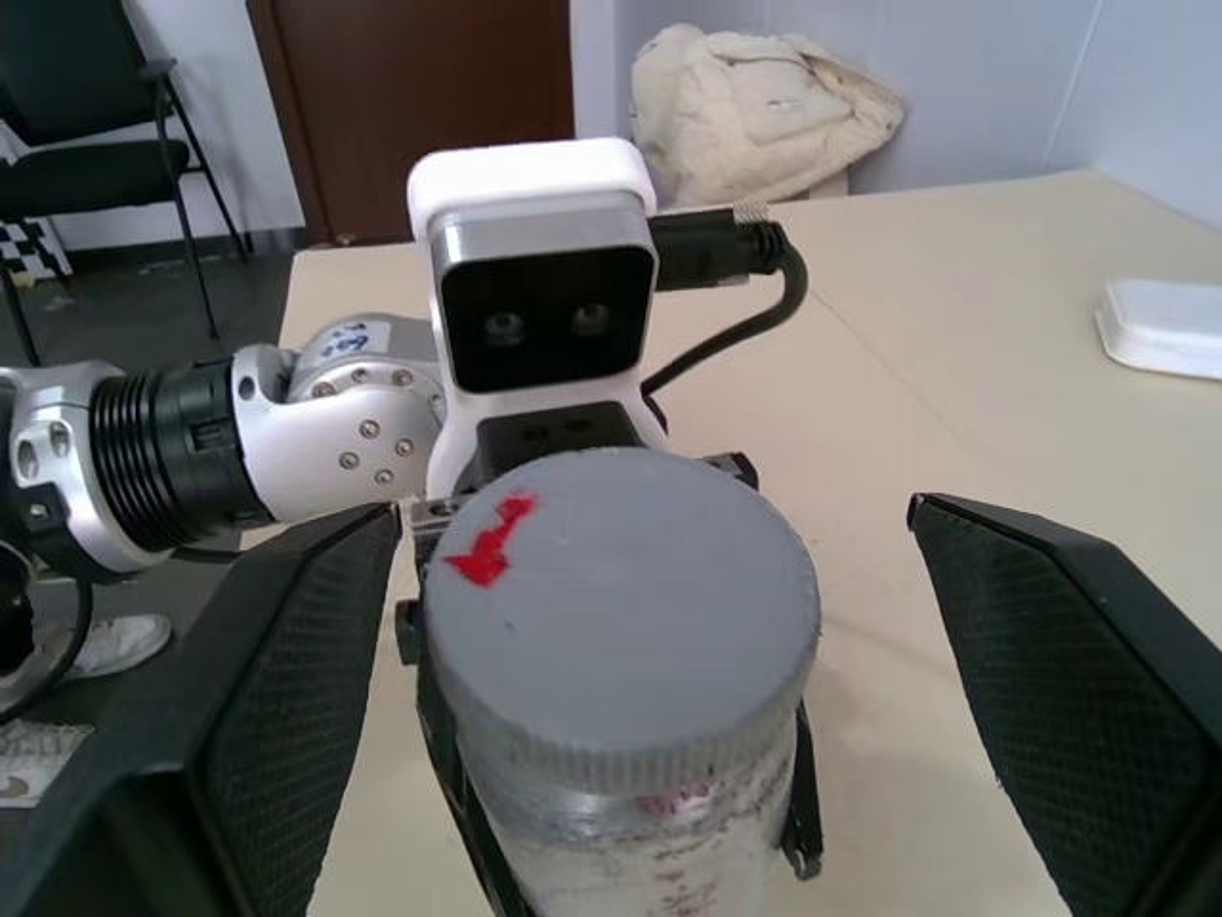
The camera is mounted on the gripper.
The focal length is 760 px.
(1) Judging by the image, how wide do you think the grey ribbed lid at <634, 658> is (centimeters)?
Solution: 4.2 cm
